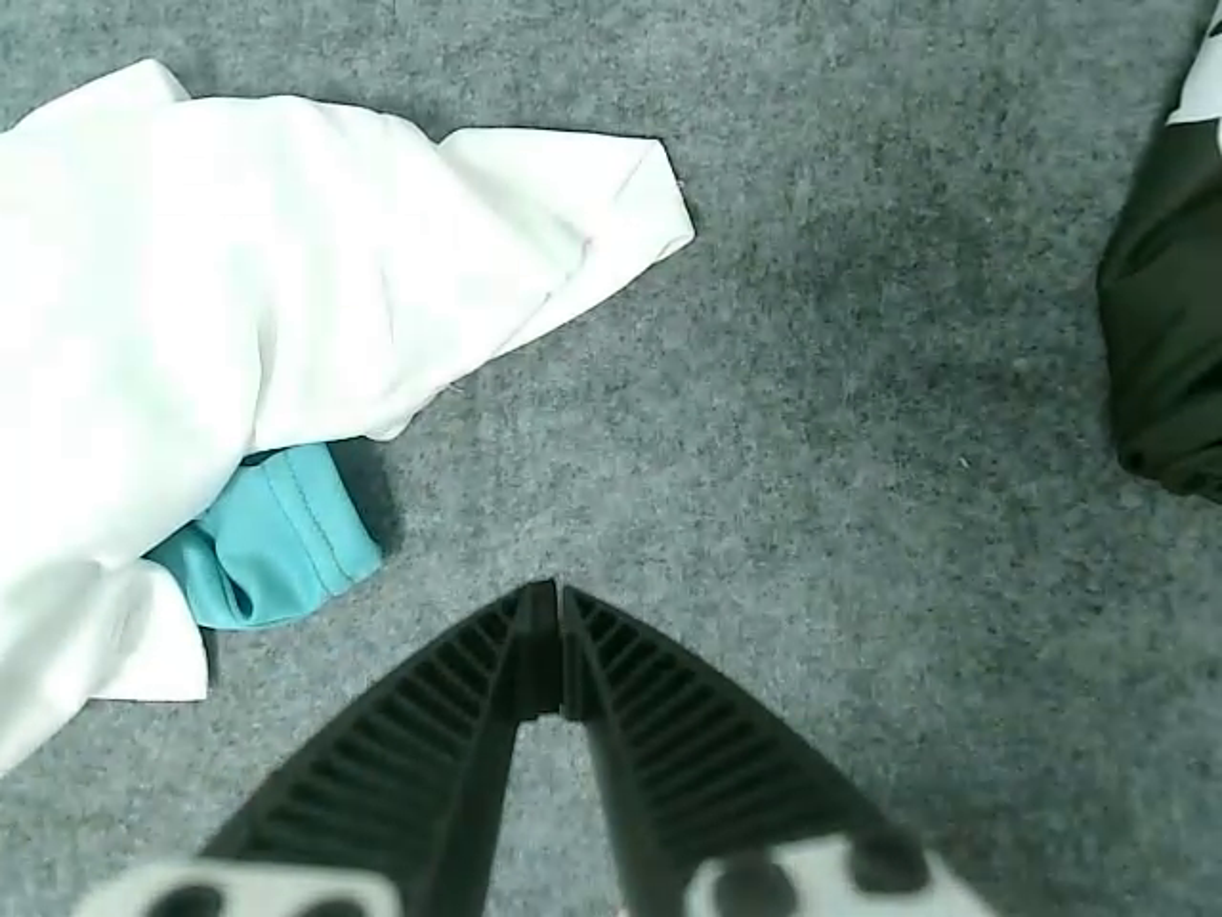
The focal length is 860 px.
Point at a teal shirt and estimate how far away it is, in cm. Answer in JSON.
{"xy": [281, 543], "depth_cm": 24.1}
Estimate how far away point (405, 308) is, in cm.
22.7
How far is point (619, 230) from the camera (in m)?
0.240
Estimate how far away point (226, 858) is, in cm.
7.8
